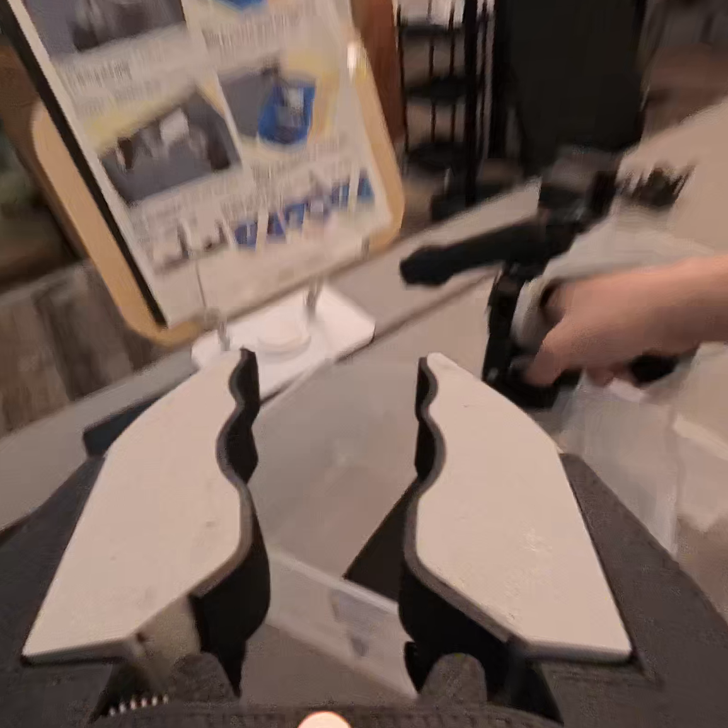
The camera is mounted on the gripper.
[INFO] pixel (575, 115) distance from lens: 45 in
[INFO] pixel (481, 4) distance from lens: 91 in
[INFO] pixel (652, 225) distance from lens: 32 in
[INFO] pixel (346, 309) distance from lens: 29 in
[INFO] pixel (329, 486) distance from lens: 20 in
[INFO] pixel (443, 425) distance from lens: 4 in
